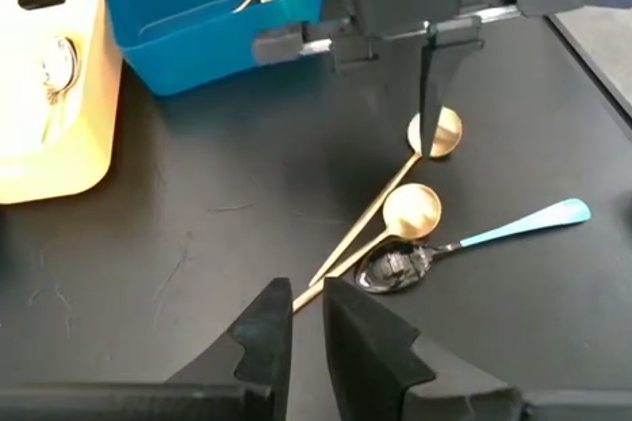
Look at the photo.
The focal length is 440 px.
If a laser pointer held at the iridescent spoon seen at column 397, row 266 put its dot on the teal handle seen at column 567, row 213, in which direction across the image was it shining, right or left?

right

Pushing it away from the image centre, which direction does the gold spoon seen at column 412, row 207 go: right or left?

right

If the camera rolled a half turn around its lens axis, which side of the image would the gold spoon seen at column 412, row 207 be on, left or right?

left

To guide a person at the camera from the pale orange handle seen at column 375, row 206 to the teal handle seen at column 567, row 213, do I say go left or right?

right

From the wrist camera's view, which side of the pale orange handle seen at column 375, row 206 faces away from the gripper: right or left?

right

